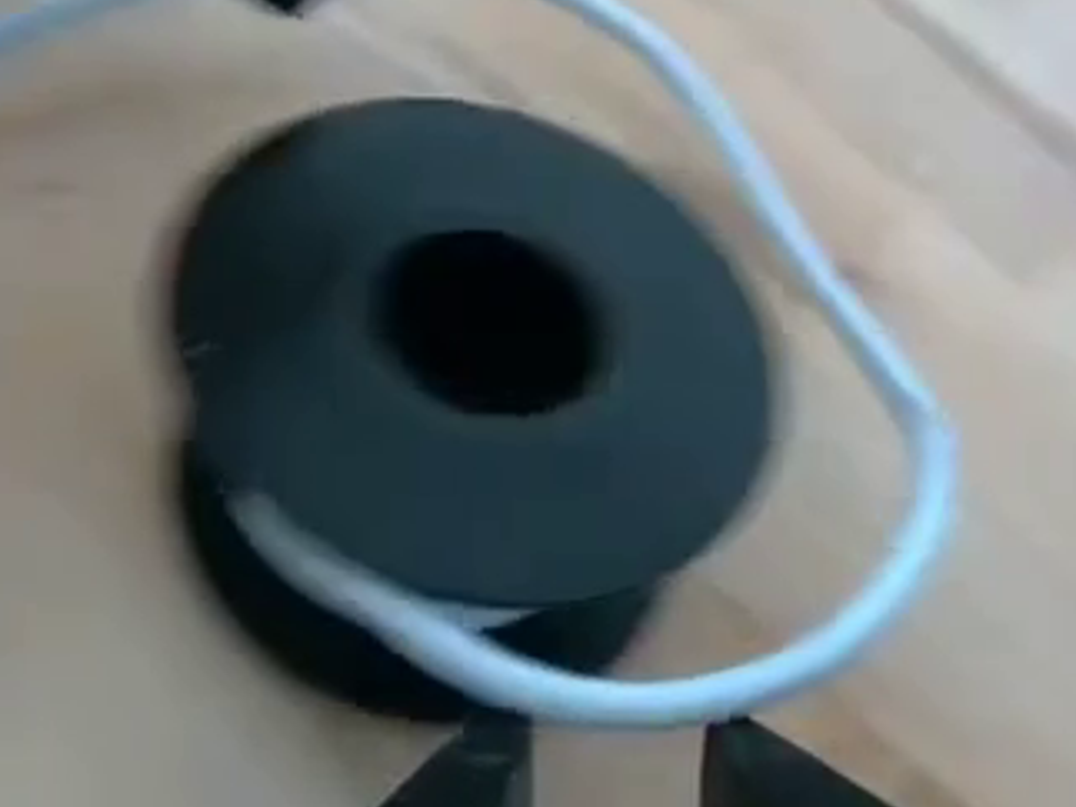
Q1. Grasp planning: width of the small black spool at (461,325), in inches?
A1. 2.4 in

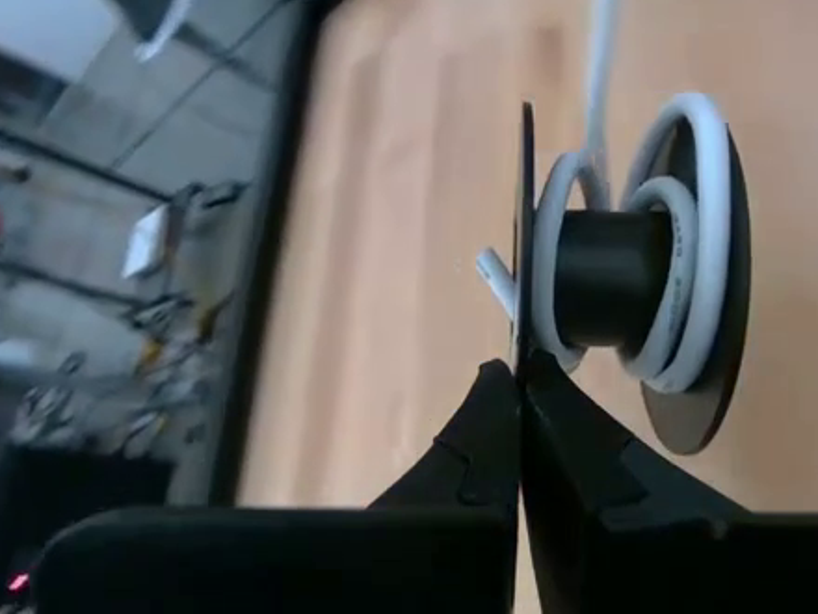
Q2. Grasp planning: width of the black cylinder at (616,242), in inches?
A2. 0.8 in

